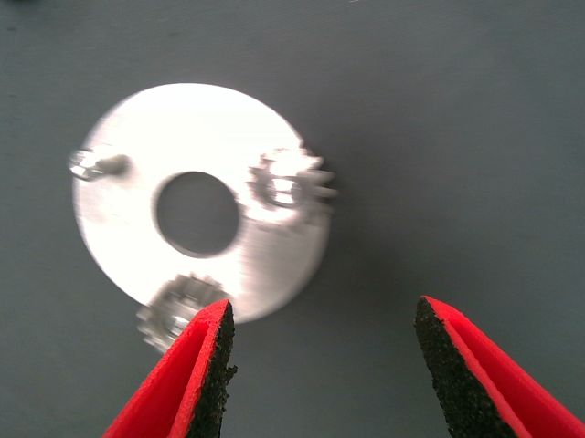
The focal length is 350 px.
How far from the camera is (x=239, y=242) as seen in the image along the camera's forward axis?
0.638 ft

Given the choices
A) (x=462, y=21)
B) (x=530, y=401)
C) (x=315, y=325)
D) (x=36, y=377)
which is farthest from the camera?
(x=36, y=377)

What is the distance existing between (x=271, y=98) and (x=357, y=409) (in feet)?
0.66

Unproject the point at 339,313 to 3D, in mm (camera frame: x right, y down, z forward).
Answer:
(26, 53, 210)

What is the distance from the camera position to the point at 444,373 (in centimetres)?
7.9

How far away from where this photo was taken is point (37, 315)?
0.735 feet

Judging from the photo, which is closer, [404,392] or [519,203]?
[519,203]

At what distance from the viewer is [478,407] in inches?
2.54

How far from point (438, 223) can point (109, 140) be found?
17.6cm

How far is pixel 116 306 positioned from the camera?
0.711 feet

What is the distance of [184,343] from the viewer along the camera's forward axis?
76 millimetres

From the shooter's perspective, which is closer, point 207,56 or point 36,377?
point 207,56

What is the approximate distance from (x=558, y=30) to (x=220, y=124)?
6.34 inches

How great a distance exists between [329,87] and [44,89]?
0.14 meters

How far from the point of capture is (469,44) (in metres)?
0.16

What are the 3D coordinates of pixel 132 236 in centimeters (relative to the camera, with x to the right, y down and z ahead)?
(-9.0, 0.7, 19.5)

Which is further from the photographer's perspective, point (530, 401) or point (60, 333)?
point (60, 333)

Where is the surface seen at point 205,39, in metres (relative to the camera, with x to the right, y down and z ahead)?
(-0.042, -0.088, 0.165)

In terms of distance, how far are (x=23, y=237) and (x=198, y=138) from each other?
128 mm

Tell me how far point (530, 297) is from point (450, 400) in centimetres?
16.0

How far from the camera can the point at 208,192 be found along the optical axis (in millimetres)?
189

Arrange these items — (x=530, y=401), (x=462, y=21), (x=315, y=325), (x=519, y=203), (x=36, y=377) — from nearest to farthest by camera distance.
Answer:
1. (x=530, y=401)
2. (x=462, y=21)
3. (x=519, y=203)
4. (x=315, y=325)
5. (x=36, y=377)

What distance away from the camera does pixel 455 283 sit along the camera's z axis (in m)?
0.20
